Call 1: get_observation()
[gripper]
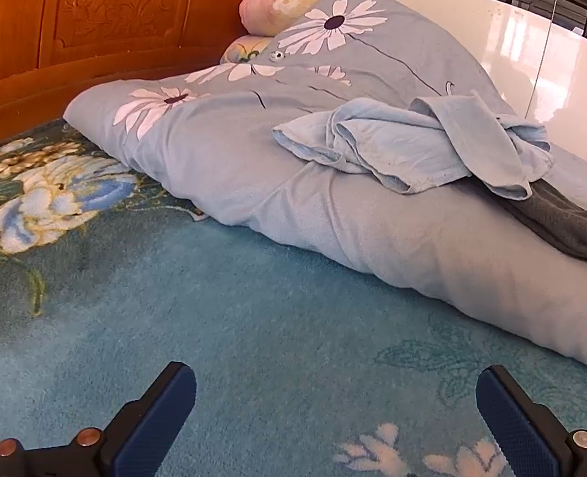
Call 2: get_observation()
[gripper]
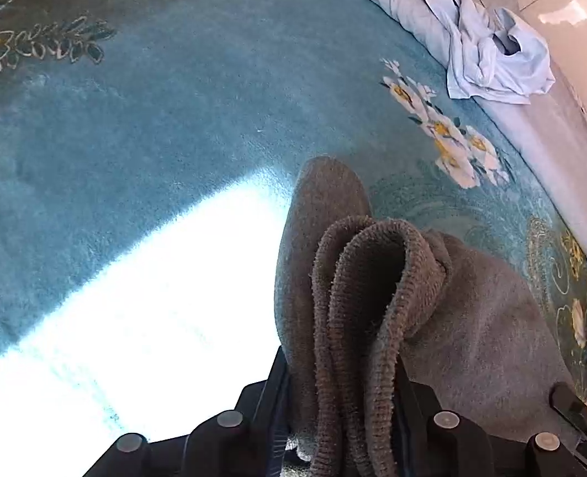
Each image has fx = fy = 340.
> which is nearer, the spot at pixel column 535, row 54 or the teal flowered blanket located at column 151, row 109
The teal flowered blanket located at column 151, row 109
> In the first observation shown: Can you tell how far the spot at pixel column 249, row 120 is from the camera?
~31.4 centimeters
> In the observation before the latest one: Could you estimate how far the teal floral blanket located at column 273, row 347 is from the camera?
~17.8 centimeters
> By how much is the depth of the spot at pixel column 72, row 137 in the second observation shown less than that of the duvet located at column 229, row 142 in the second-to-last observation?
9.9 centimeters
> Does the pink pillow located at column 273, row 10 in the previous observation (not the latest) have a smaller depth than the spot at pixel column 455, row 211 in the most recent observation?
No
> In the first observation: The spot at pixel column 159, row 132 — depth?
~30.0 centimeters
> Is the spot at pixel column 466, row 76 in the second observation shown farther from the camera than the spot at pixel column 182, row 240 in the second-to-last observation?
Yes
